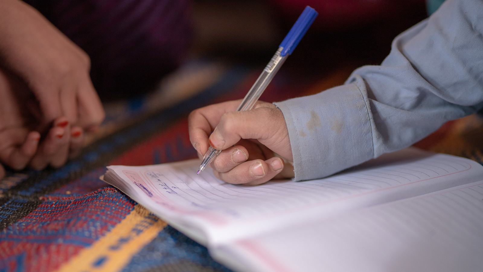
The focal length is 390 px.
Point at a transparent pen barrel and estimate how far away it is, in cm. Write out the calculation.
Pixel: (260, 85)
Opposite edges: (239, 111), (287, 54)
Apparent span = √((287 − 239)² + (111 − 54)²) = 75 px
Real span ≈ 5.7 cm
Distance = focal length × real span ÷ apparent span = 390 × 5.7 ÷ 75 = 29.6 cm
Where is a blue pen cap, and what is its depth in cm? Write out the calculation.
Pixel: (298, 30)
Opposite edges: (281, 55), (313, 8)
Apparent span = √((313 − 281)² + (55 − 8)²) = 57 px
Real span ≈ 4.3 cm
Distance = focal length × real span ÷ apparent span = 390 × 4.3 ÷ 57 = 29.4 cm
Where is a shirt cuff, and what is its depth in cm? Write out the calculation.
Pixel: (330, 130)
Opposite edges: (295, 179), (364, 85)
Apparent span = √((364 − 295)² + (179 − 85)²) = 117 px
Real span ≈ 8.6 cm
Distance = focal length × real span ÷ apparent span = 390 × 8.6 ÷ 117 = 28.7 cm
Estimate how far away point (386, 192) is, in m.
0.253
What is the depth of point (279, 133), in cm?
27.9
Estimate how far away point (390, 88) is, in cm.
30.2
